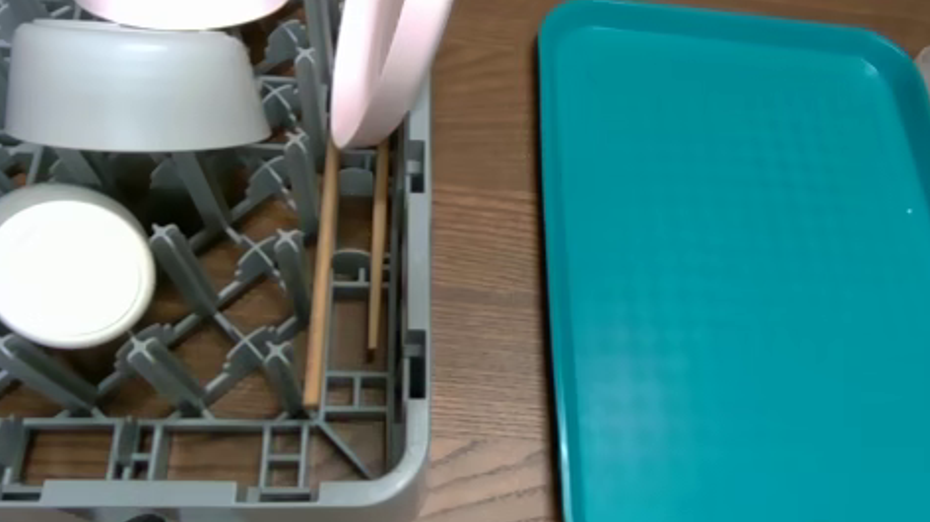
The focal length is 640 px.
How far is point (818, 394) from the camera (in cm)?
38.9
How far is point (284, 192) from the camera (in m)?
0.373
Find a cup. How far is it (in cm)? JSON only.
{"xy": [62, 266], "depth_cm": 23.7}
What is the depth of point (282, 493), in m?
0.238
